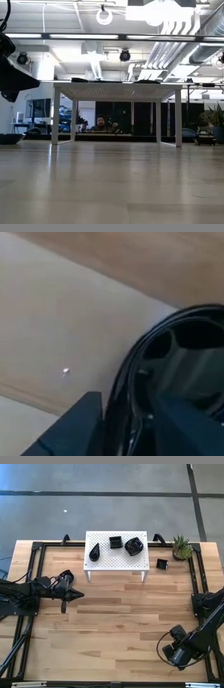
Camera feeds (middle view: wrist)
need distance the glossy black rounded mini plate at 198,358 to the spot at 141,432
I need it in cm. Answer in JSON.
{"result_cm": 3.1}

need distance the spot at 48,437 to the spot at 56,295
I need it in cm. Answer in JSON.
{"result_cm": 6.6}

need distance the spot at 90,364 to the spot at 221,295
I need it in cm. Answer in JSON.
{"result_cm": 5.3}

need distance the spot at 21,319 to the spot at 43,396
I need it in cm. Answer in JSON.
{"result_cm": 3.0}

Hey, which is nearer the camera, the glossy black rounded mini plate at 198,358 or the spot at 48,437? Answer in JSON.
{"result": "spot at 48,437"}

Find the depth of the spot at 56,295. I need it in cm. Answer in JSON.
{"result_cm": 13.1}

